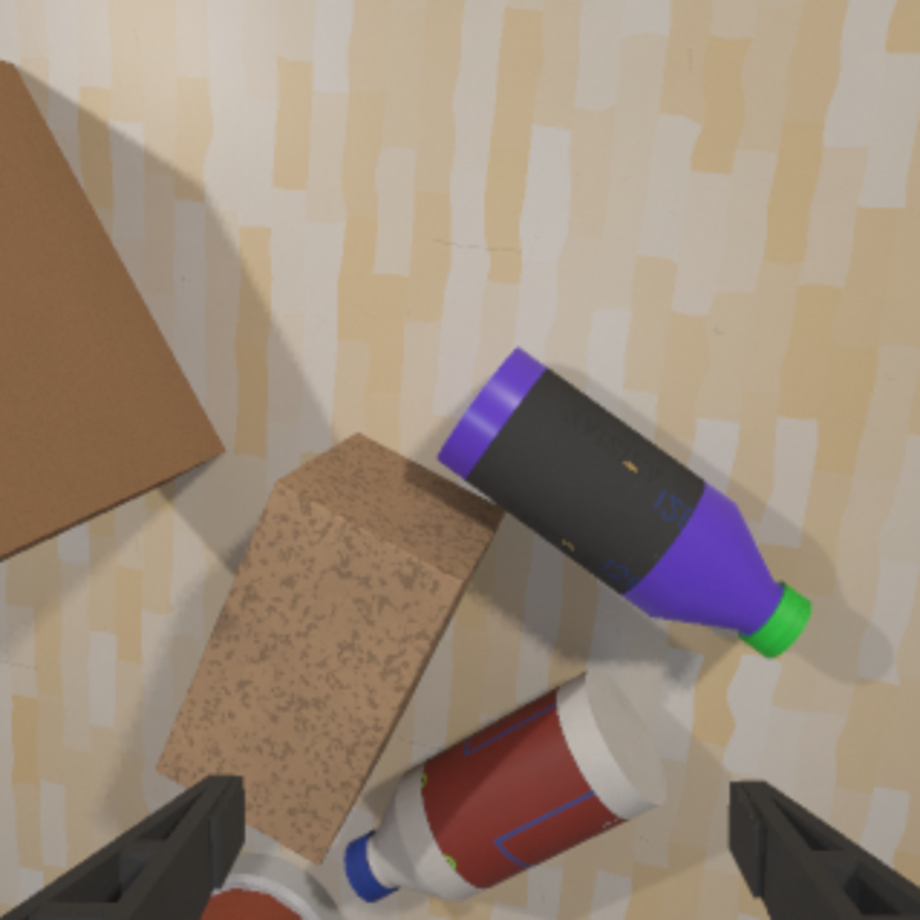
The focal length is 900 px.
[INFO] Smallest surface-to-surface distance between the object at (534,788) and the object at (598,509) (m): 0.041
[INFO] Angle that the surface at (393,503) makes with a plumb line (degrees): 0
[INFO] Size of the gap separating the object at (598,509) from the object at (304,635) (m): 0.011
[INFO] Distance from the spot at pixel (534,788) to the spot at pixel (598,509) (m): 0.125
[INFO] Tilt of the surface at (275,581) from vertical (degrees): 90
